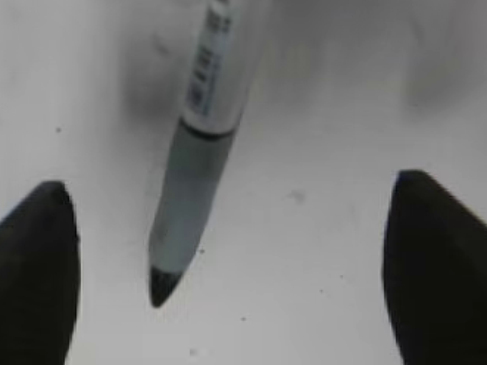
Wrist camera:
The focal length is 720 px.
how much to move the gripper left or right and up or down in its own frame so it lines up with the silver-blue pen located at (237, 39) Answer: You'd move 0.001 m right and 0.028 m up.
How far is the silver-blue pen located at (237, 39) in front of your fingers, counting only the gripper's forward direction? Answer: Around 0.019 m forward.
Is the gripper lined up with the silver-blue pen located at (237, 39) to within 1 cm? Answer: No
